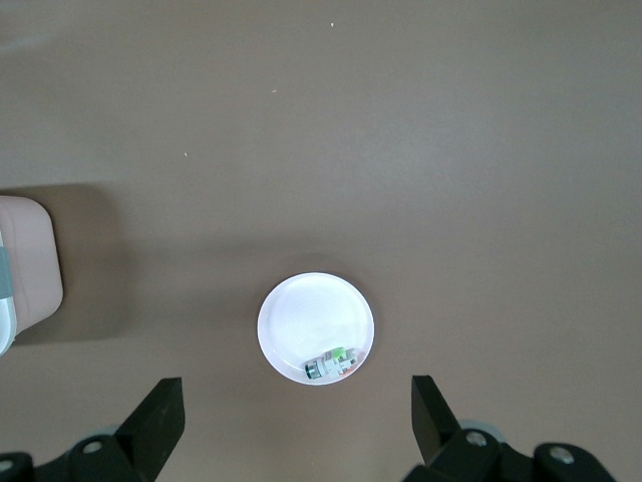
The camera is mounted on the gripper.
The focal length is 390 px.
What would you say the width of the white plate at pixel [291, 312] is? Answer: 18.4 centimetres
Find the distance between the white plate at pixel [291, 312] and the camera. Answer: 61.6 centimetres
